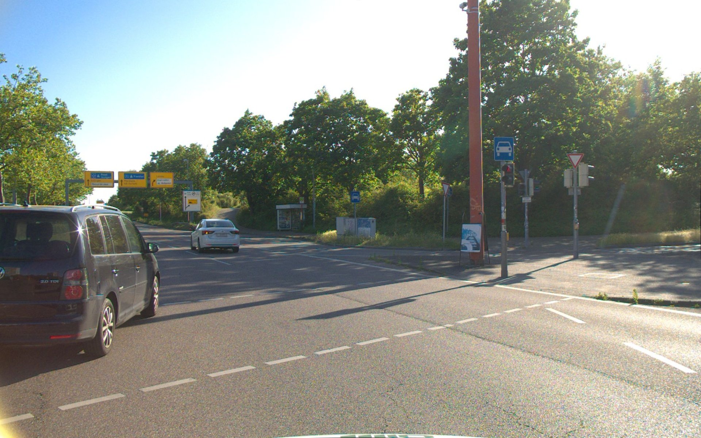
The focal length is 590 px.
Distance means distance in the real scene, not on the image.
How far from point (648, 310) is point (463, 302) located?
297 cm

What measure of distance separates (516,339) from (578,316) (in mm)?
2084

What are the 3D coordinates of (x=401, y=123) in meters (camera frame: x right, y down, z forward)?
(2.86, -5.54, 37.36)

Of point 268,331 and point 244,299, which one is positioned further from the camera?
point 244,299

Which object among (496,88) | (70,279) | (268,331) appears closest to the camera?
(70,279)

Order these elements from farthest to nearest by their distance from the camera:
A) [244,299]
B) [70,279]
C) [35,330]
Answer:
[244,299] > [70,279] > [35,330]

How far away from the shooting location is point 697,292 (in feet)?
37.1

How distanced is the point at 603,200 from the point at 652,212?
297 centimetres

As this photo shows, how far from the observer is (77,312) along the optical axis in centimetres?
557

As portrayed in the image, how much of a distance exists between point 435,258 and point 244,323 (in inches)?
495

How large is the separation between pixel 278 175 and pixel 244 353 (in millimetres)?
48900

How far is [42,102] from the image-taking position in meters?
37.1

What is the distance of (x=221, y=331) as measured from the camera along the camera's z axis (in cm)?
788

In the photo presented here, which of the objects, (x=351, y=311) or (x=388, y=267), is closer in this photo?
(x=351, y=311)

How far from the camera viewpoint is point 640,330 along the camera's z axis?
779 centimetres

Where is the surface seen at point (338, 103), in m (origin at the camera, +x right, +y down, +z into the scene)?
(-1.50, -8.84, 49.05)

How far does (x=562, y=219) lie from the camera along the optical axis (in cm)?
3571

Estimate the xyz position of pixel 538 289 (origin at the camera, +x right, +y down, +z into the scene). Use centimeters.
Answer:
(384, 149, 1244)

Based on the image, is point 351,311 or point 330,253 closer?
point 351,311

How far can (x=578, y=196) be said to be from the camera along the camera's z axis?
3691cm

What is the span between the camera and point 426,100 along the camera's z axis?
4057 cm

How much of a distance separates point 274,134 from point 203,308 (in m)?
48.3

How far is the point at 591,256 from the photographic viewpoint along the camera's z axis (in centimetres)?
1950
